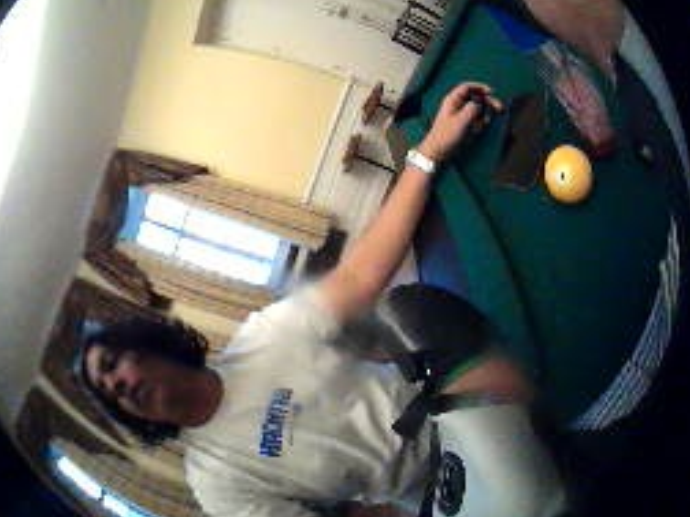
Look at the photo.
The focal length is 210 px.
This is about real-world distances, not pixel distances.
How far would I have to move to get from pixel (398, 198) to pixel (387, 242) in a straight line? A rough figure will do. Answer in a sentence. The direct distance between pixel (398, 198) and pixel (387, 242) works out to 8 centimeters.
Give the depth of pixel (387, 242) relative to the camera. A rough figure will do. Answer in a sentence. Pixel (387, 242) lies at roughly 37 centimeters from the camera.
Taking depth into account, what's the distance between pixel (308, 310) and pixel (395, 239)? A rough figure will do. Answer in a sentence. Pixel (308, 310) and pixel (395, 239) sit about 21 centimeters from each other.
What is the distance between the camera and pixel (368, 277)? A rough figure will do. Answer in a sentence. Pixel (368, 277) appears at a camera distance of 40 centimeters.
